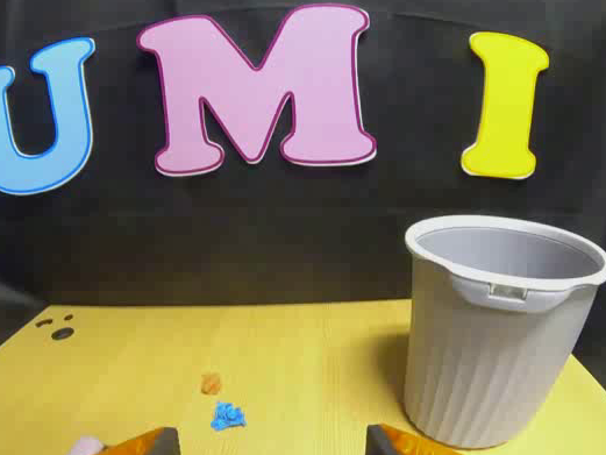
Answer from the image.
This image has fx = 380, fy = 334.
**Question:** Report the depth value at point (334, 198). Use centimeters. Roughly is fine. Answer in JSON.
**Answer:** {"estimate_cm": 70}

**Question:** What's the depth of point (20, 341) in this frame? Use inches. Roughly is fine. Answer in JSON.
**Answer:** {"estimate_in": 21}

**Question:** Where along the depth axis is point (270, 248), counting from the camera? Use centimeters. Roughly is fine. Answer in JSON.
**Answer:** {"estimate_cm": 72}

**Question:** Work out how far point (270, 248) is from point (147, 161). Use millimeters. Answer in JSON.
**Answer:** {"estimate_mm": 306}

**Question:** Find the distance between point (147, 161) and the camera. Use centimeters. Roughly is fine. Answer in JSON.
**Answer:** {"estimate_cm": 65}

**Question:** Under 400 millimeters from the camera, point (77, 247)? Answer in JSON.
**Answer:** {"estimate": false}

